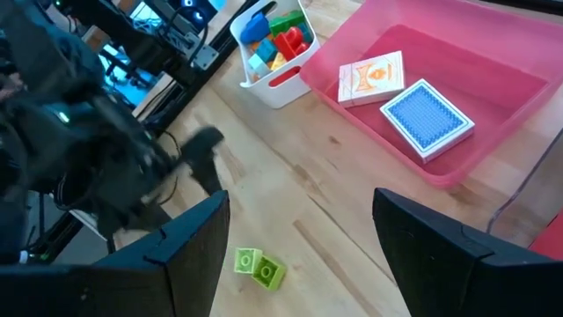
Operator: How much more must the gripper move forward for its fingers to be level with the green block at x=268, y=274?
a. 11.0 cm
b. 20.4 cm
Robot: b
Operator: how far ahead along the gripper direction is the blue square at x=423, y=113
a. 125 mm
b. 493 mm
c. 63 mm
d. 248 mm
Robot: d
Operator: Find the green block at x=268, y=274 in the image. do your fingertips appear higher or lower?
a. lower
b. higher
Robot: b
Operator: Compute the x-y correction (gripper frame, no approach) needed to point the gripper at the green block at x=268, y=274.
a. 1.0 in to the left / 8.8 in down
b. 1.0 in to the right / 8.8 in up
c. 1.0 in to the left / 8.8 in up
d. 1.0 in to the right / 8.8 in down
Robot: a
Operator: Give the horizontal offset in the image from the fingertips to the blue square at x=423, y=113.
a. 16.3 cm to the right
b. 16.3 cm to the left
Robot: a
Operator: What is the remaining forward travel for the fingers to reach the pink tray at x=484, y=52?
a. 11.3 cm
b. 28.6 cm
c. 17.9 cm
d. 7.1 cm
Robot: b
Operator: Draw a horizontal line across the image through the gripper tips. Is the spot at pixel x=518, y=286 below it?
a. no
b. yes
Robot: b
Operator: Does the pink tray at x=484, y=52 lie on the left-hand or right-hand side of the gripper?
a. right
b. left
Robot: a
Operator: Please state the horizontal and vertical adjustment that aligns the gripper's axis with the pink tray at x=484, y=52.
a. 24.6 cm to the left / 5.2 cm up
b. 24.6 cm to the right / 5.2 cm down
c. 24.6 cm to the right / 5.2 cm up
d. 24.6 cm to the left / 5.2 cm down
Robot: c
